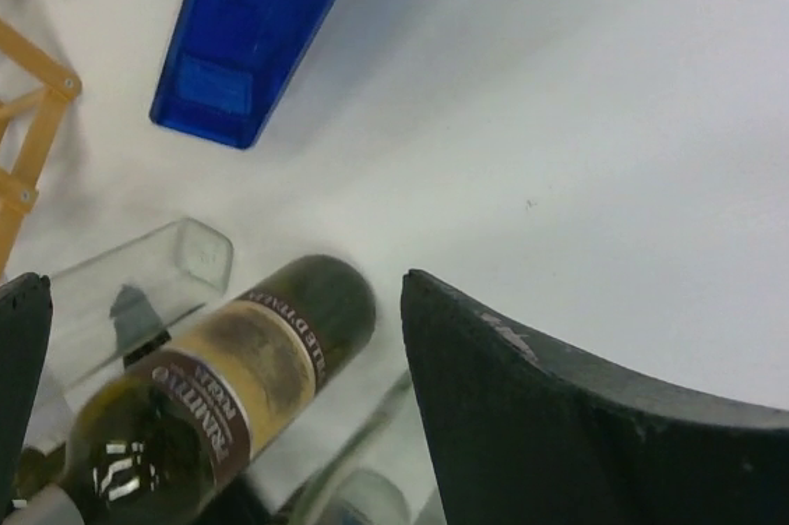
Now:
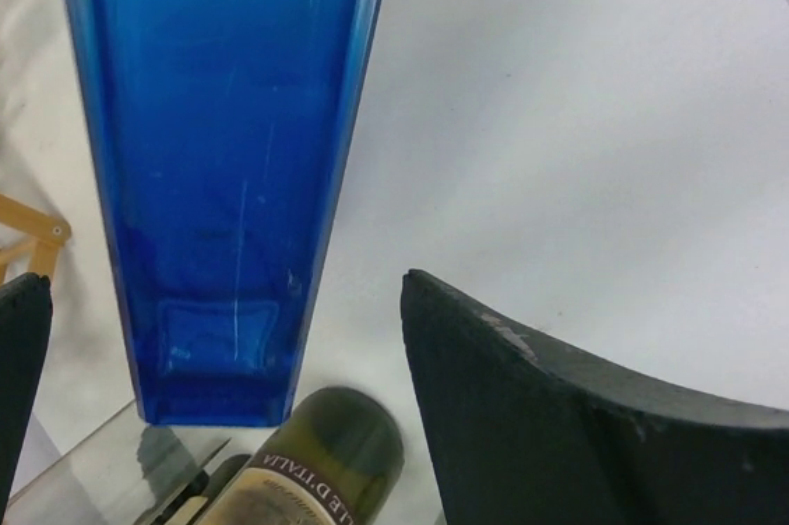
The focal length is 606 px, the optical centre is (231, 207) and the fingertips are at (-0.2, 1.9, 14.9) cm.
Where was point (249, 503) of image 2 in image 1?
[233, 322]
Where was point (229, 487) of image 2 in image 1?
[214, 313]
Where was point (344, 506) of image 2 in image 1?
[318, 343]
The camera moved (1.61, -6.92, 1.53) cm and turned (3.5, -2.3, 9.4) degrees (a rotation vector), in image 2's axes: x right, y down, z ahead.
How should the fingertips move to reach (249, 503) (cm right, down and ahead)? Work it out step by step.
Match in image 1: (233, 322)
Lens distortion: small
Corrected for the turn = (233, 322) rotated by (-3.5, 2.3, -9.4) degrees = (280, 357)
Shift in y = 357 − 503 = -146 px
Pixels from centre = 357 − 207 = 150 px
Depth = (focal length × move down − pixels from centre × move ahead) ÷ shift = (606 × (-6.92) − 150 × 1.53) ÷ (-146) = (-4193.52 − 229.5) ÷ (-146) = -4423.02 ÷ (-146) = 30.3 cm
Right of the camera = (x − centre x) × depth ÷ focal length = (249 − 231) × 30.3 ÷ 606 = 0.9 cm
Down from the camera = (y − centre y) × depth ÷ focal length = (503 − 207) × 30.3 ÷ 606 = 14.8 cm
From the fingertips = (right, down, depth) − fingertips = (0.9, 14.8, 30.3) − (-0.2, 1.9, 14.9) = (1.1, 12.9, 15.4) cm
Would closing now pinch that exact spot? no
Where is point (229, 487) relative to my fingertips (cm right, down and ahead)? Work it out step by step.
Match in image 1: (214, 313)
Lens distortion: small
Corrected for the turn = (214, 313) rotated by (-3.5, 2.3, -9.4) degrees = (259, 351)
Shift in y = 351 − 487 = -136 px
Pixels from centre = 351 − 207 = 144 px
Depth = (focal length × move down − pixels from centre × move ahead) ÷ shift = (606 × (-6.92) − 144 × 1.53) ÷ (-136) = (-4193.52 − 220.32) ÷ (-136) = -4413.84 ÷ (-136) = 32.5 cm
Right of the camera = (x − centre x) × depth ÷ focal length = (229 − 231) × 32.5 ÷ 606 = -0.1 cm
Down from the camera = (y − centre y) × depth ÷ focal length = (487 − 207) × 32.5 ÷ 606 = 15.0 cm
From the fingertips = (right, down, depth) − fingertips = (-0.1, 15.0, 32.5) − (-0.2, 1.9, 14.9) = (0.1, 13.1, 17.6) cm
Would closing now pinch that exact spot? no
